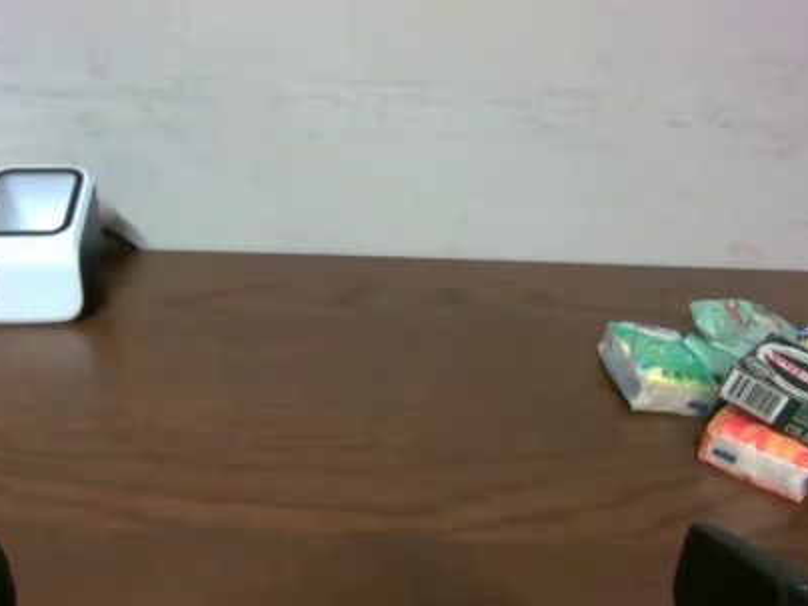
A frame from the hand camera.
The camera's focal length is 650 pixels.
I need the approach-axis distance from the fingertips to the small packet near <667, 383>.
Around 11.4 inches to go.
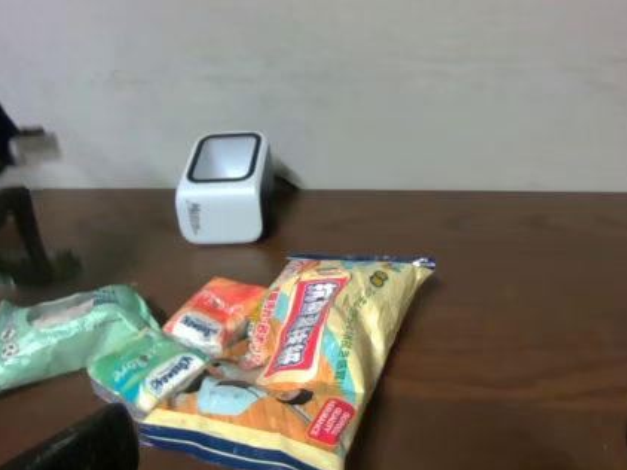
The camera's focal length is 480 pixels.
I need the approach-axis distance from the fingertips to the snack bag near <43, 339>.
Around 8.2 inches to go.
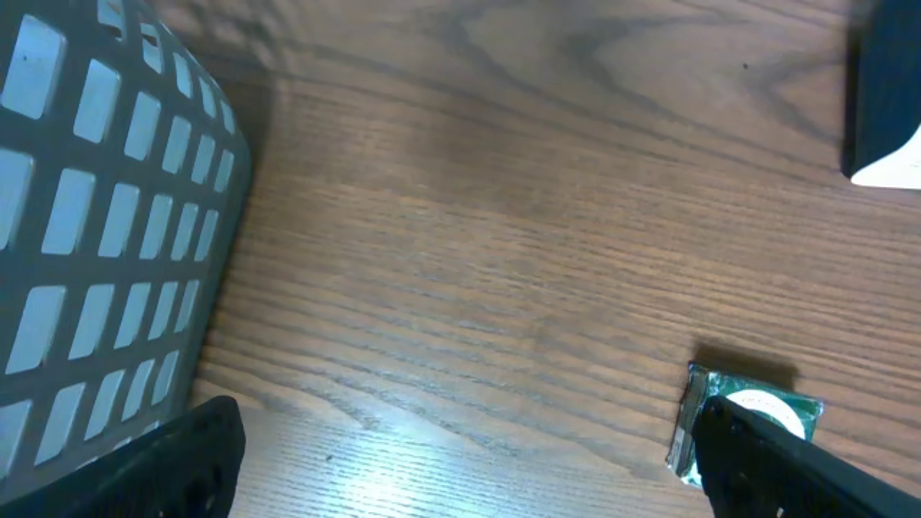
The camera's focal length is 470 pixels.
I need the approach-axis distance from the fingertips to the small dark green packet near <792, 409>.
Around 4.6 inches to go.
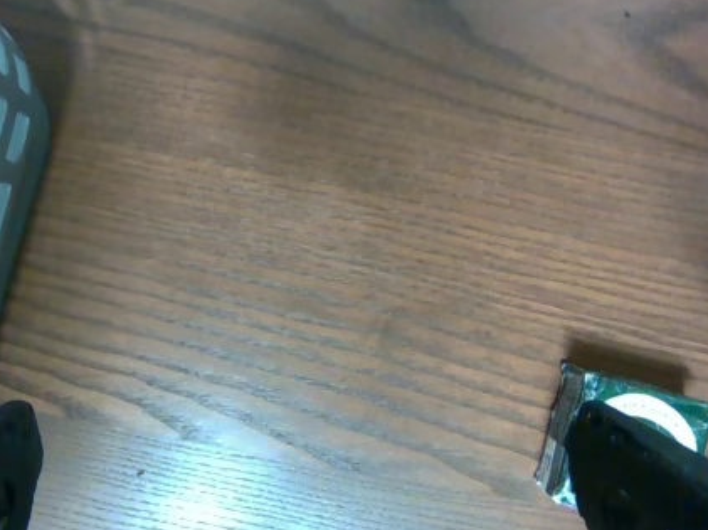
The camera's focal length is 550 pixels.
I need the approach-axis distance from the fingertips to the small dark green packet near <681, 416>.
Around 4.6 inches to go.
